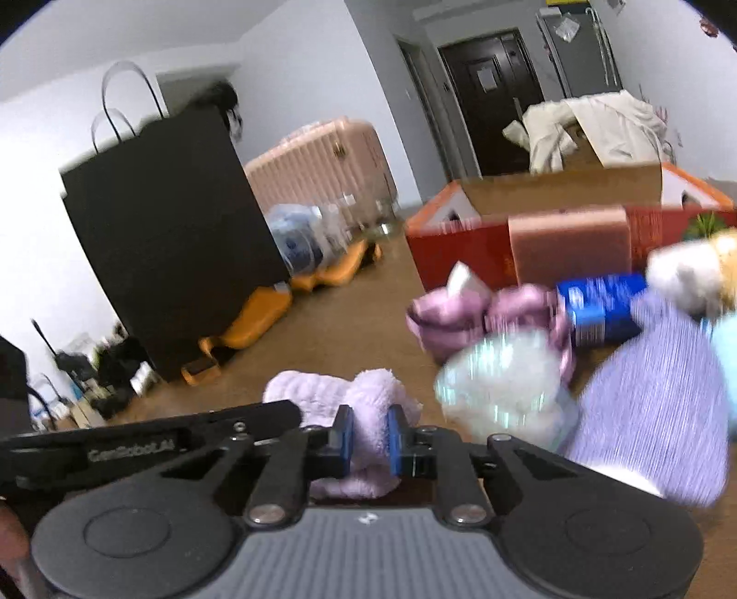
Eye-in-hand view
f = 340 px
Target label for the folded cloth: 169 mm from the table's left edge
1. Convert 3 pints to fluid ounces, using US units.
48 fluid ounces
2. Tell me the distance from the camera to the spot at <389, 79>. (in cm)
243.5 cm.
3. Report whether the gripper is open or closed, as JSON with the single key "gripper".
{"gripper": "closed"}
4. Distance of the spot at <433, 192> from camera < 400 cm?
Yes.
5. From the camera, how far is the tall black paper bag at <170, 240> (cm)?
38.2 cm.
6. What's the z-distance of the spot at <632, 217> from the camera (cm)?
20.0 cm.
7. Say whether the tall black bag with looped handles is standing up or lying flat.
standing up
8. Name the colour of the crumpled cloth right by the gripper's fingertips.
pale pink
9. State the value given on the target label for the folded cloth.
The label gives a value of 169 mm.
